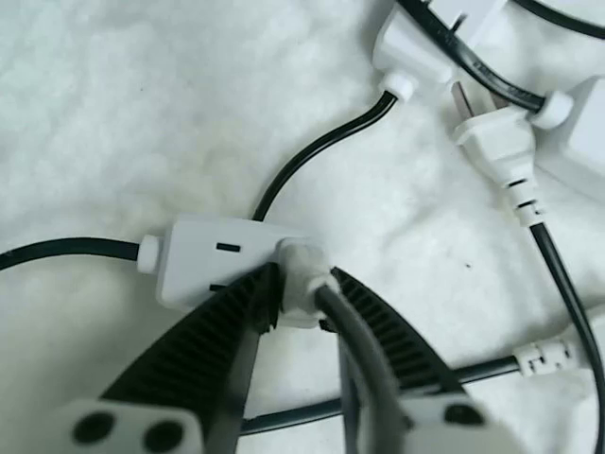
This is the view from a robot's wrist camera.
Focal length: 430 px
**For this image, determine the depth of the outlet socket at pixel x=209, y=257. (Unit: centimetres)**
12.5 centimetres

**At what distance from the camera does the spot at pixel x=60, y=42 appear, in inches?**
6.7 inches

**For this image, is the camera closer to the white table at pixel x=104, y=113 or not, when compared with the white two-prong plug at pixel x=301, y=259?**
no

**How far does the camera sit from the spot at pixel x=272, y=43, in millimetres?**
163 millimetres

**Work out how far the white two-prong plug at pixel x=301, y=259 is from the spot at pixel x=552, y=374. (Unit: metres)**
0.094 metres

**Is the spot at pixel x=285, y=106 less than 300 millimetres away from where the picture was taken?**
yes

